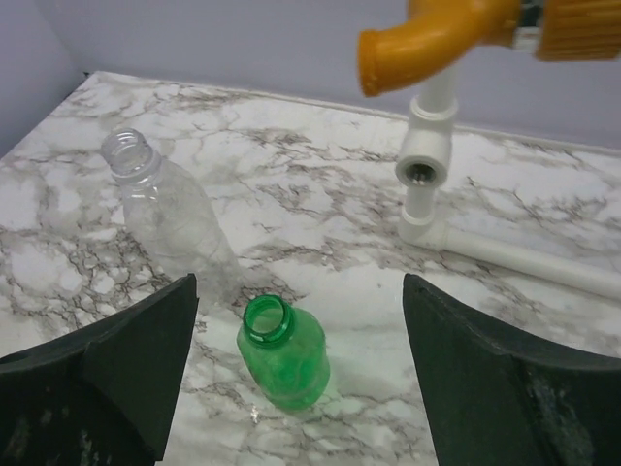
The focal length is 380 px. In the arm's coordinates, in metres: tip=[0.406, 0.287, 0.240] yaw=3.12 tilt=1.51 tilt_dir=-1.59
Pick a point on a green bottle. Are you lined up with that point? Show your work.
Green bottle: pixel (282, 352)
Going straight down, the gripper lands at: (332, 413)
Gap right in the image ≈ -0.021 m
Gap up in the image ≈ 0.008 m
Image right, in the arm's axes = (cos(yaw), sin(yaw)) = (cos(3.12), sin(3.12)) = (-1.000, 0.022)
Image up, in the arm's axes = (-sin(yaw), cos(yaw)) = (-0.022, -1.000)
Move = gap right × image right + gap up × image up = -0.021 × (-1.000, 0.022) + 0.008 × (-0.022, -1.000) = (0.021, -0.008) m
Target = tip + move = (0.406, 0.287) + (0.021, -0.008) = (0.427, 0.279) m
Distance to move = √(0.021² + (-0.008)²) = 0.022 m
Lined up (within 0.02 m)? 0.022 ≥ 0.02, so no
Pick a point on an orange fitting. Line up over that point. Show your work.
Orange fitting: pixel (436, 39)
Going straight down, the gripper lands at: (332, 413)
Gap right in the image ≈ 0.050 m
Gap up in the image ≈ 0.041 m
Image right, in the arm's axes = (cos(yaw), sin(yaw)) = (cos(3.12), sin(3.12)) = (-1.000, 0.022)
Image up, in the arm's axes = (-sin(yaw), cos(yaw)) = (-0.022, -1.000)
Move = gap right × image right + gap up × image up = 0.050 × (-1.000, 0.022) + 0.041 × (-0.022, -1.000) = (-0.051, -0.040) m
Target = tip + move = (0.406, 0.287) + (-0.051, -0.040) = (0.355, 0.247) m
Distance to move = √((-0.051)² + (-0.040)²) = 0.065 m
Lined up before moving (within 0.02 m)? 0.065 ≥ 0.02, so no
